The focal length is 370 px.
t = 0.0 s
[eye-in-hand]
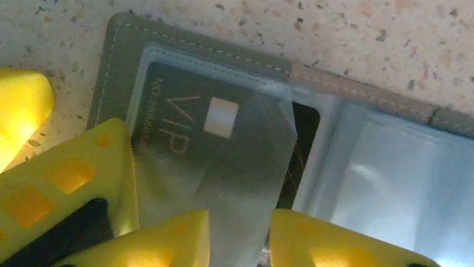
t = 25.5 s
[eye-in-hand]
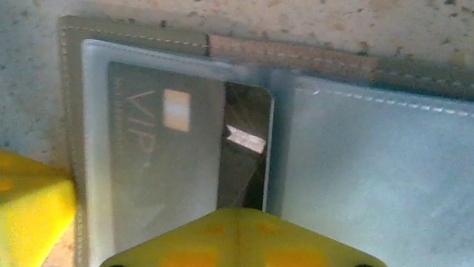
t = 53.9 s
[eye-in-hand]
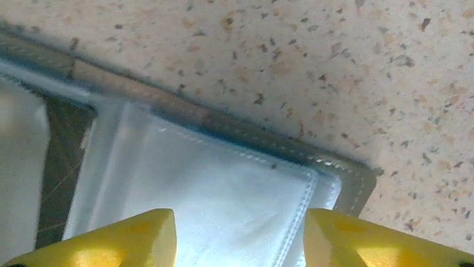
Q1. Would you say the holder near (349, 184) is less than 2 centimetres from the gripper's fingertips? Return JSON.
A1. {"result": false}

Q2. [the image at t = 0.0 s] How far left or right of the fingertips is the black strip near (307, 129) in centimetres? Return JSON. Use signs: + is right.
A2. {"right_cm": 2.1}

